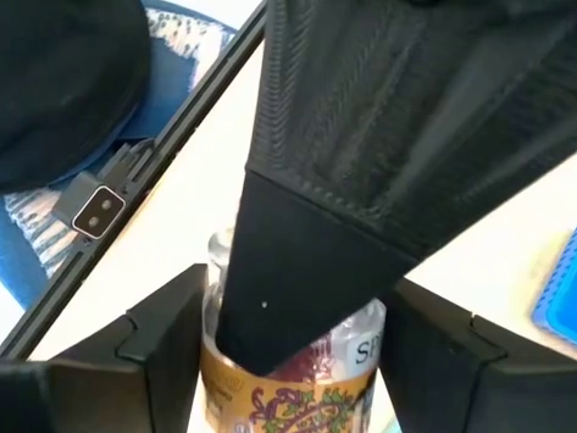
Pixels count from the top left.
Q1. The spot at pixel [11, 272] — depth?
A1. 598 mm

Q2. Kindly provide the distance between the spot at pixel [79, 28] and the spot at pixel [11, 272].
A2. 392 mm

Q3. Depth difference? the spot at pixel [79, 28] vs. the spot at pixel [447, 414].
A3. 428 mm

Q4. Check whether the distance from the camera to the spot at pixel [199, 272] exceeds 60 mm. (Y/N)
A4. Y

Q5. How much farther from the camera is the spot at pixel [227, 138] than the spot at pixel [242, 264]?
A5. 311 mm

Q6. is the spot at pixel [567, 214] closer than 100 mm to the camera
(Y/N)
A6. N

